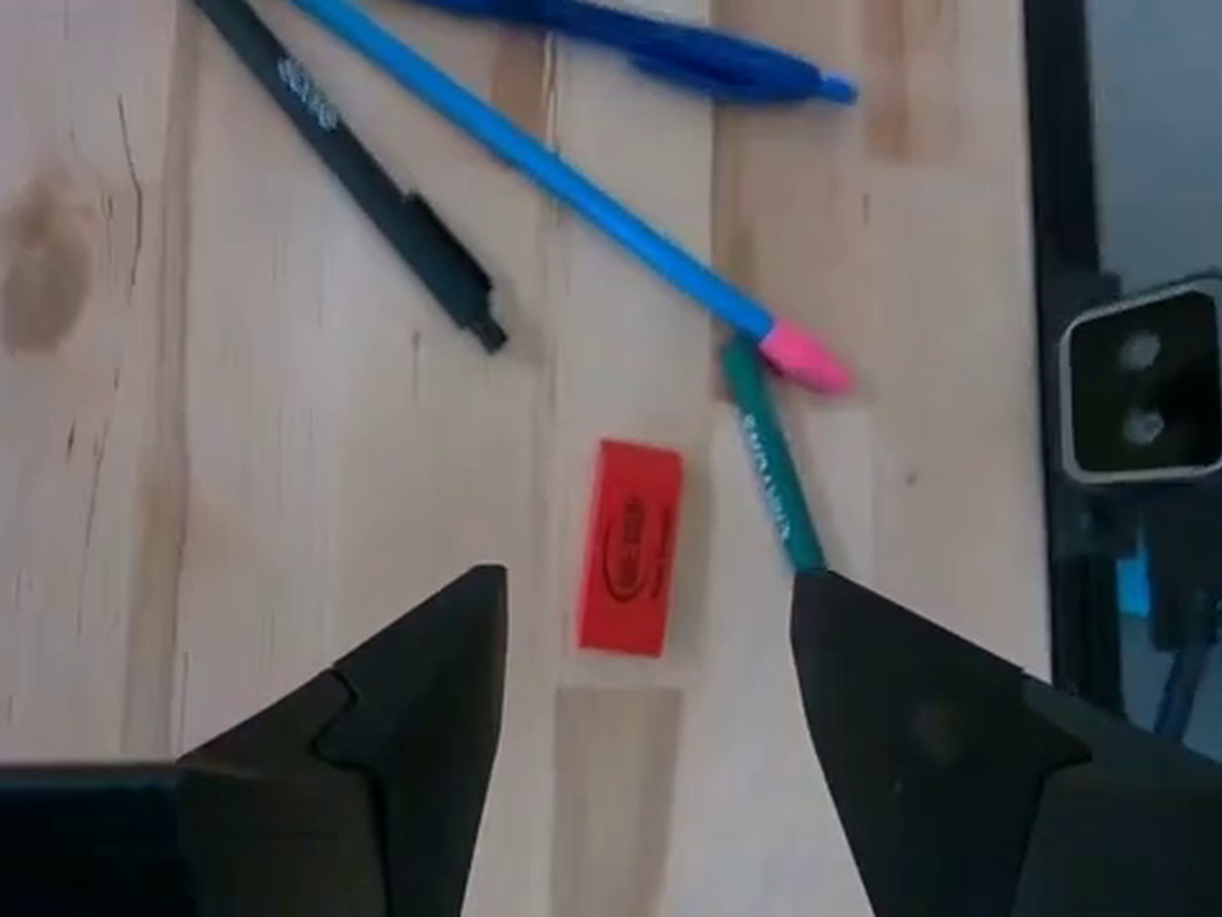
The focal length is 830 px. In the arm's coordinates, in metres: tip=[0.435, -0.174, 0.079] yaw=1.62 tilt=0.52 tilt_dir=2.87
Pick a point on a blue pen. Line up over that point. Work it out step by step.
Blue pen: at (790, 347)
Spot straight below the gripper: (566, 600)
Offset right in the picture ≈ 0.054 m
Offset up in the picture ≈ 0.061 m
Picture right, in the arm's axes = (cos(yaw), sin(yaw)) = (cos(1.62), sin(1.62)) = (-0.049, 0.999)
Picture up, in the arm's axes = (-sin(yaw), cos(yaw)) = (-0.999, -0.049)
Move = offset right × picture right + offset up × picture up = 0.054 × (-0.049, 0.999) + 0.061 × (-0.999, -0.049) = (-0.064, 0.051) m
New position = tip + move = (0.435, -0.174) + (-0.064, 0.051) = (0.371, -0.123) m
Distance to move = √((-0.064)² + 0.051²) = 0.082 m
Lined up to begin with (within 0.02 m)? 0.082 ≥ 0.02, so no
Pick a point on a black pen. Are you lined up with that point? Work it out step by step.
Black pen: at (398, 212)
Spot straight below the gripper: (566, 600)
Offset right in the picture ≈ -0.042 m
Offset up in the picture ≈ 0.089 m
Picture right, in the arm's axes = (cos(yaw), sin(yaw)) = (cos(1.62), sin(1.62)) = (-0.049, 0.999)
Picture up, in the arm's axes = (-sin(yaw), cos(yaw)) = (-0.999, -0.049)
Move = offset right × picture right + offset up × picture up = -0.042 × (-0.049, 0.999) + 0.089 × (-0.999, -0.049) = (-0.087, -0.046) m
New position = tip + move = (0.435, -0.174) + (-0.087, -0.046) = (0.348, -0.220) m
Distance to move = √((-0.087)² + (-0.046)²) = 0.098 m
Lined up (within 0.02 m)? 0.098 ≥ 0.02, so no
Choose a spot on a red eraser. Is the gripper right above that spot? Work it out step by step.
Red eraser: at (637, 475)
Spot straight below the gripper: (566, 600)
Offset right in the picture ≈ 0.016 m
Offset up in the picture ≈ 0.029 m
Picture right, in the arm's axes = (cos(yaw), sin(yaw)) = (cos(1.62), sin(1.62)) = (-0.049, 0.999)
Picture up, in the arm's axes = (-sin(yaw), cos(yaw)) = (-0.999, -0.049)
Move = offset right × picture right + offset up × picture up = 0.016 × (-0.049, 0.999) + 0.029 × (-0.999, -0.049) = (-0.030, 0.015) m
New position = tip + move = (0.435, -0.174) + (-0.030, 0.015) = (0.405, -0.159) m
Distance to move = √((-0.030)² + 0.015²) = 0.034 m
Lined up (within 0.02 m)? 0.034 ≥ 0.02, so no
